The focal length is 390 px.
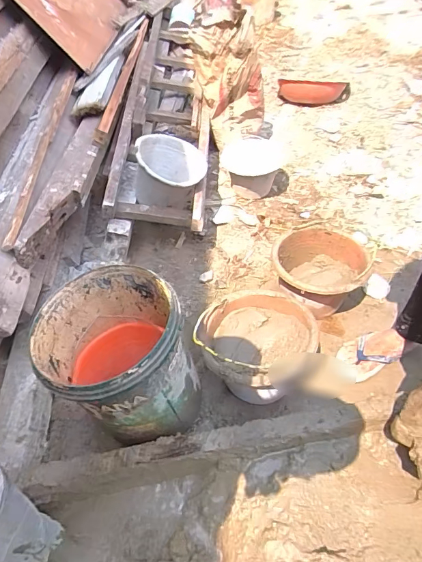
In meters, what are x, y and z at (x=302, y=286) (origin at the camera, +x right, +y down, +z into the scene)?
(0.248, 0.016, 1.068)

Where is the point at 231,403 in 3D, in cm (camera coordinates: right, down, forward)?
(5.4, 31.7, 101.7)

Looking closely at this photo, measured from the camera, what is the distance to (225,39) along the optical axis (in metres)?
1.643

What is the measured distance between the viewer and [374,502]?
0.794 meters

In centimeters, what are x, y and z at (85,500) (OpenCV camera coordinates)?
(-27.8, 48.5, 86.5)

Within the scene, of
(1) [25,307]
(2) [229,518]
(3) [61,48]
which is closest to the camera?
(2) [229,518]

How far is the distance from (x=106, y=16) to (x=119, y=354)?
7.549 feet

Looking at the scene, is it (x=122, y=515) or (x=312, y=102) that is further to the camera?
(x=312, y=102)

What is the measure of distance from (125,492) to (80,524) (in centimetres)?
10.7

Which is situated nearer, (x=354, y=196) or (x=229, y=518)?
(x=229, y=518)

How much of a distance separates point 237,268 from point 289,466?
700 millimetres

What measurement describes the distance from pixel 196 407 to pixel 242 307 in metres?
0.282

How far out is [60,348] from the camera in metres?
0.893

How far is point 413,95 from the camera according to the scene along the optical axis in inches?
88.18

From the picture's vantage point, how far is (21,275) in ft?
3.537

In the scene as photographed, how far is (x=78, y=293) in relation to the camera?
0.895 meters

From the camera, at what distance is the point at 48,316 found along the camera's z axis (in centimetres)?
84.1

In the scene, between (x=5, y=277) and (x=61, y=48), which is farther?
(x=61, y=48)

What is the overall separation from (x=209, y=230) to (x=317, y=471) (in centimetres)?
95.0

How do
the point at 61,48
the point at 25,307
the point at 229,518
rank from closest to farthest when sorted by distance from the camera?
the point at 229,518 < the point at 25,307 < the point at 61,48

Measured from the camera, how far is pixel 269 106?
2.327 meters

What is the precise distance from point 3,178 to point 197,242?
0.686 metres

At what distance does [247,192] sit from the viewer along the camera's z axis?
5.312 ft
